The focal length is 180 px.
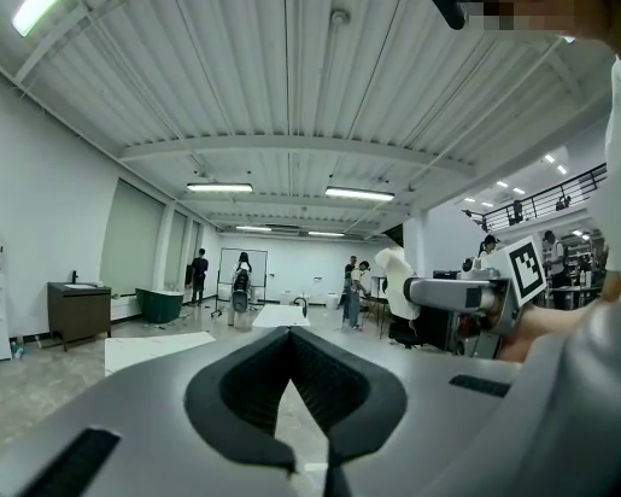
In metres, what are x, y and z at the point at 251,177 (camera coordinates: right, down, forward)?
(-1.094, -1.333, 3.149)

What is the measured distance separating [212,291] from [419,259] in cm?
549.2

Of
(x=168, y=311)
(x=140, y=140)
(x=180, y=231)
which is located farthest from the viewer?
(x=180, y=231)

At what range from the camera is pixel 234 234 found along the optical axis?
5.087 meters

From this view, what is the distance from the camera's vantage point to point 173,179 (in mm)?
2996

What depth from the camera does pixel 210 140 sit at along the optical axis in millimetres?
1927

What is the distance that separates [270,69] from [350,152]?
1297 mm

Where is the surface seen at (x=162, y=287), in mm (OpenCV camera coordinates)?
(-3524, 1004, 3506)

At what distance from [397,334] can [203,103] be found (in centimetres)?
385.9

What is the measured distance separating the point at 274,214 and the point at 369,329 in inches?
151.57

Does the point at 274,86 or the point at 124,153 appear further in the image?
the point at 124,153

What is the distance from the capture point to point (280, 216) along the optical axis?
16.485ft

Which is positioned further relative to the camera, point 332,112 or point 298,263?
point 298,263

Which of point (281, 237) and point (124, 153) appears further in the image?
point (281, 237)

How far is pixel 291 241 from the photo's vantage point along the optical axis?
5.191m

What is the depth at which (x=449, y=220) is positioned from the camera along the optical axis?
377.6 cm

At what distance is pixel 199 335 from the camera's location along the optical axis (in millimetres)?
1138

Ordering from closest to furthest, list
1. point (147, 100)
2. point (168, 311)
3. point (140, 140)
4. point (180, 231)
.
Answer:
point (147, 100) → point (140, 140) → point (168, 311) → point (180, 231)

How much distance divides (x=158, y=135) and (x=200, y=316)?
3.889m

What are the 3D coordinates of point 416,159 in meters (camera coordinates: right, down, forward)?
(1.469, -1.175, 2.178)

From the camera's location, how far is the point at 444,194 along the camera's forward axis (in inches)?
119.14

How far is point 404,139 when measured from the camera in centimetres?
202.7

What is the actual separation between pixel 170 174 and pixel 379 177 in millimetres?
4000
